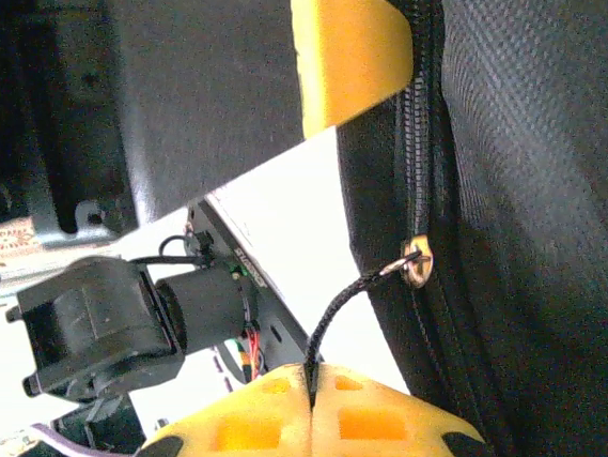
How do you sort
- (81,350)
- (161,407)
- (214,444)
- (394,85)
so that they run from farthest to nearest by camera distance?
(161,407) → (81,350) → (394,85) → (214,444)

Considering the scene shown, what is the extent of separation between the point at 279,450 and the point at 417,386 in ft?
0.158

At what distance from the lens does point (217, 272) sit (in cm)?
32.9

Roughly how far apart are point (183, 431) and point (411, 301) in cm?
5.9

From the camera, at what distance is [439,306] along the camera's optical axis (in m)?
0.097

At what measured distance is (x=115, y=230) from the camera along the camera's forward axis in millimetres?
80

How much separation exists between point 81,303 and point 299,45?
23.9 cm

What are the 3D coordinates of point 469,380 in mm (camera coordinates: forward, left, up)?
(94, -37, -34)

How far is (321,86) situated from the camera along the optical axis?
3.01 inches

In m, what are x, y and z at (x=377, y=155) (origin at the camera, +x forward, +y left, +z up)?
(0.101, -0.018, 0.018)

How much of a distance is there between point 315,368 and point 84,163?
0.200 ft

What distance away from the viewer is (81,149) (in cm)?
7.8

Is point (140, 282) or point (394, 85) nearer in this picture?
point (394, 85)

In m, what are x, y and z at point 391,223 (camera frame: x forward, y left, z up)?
(0.104, -0.022, 0.001)

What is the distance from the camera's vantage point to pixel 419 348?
100 mm

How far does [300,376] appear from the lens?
0.083 meters

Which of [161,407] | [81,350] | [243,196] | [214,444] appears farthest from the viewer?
[161,407]

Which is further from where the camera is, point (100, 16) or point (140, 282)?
point (140, 282)

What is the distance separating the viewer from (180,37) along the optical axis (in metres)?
0.070

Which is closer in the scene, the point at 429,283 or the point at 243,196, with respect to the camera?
the point at 429,283

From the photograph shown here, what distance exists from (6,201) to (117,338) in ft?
0.630

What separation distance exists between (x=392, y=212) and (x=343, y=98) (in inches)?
1.35

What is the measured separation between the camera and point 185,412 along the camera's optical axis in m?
0.546
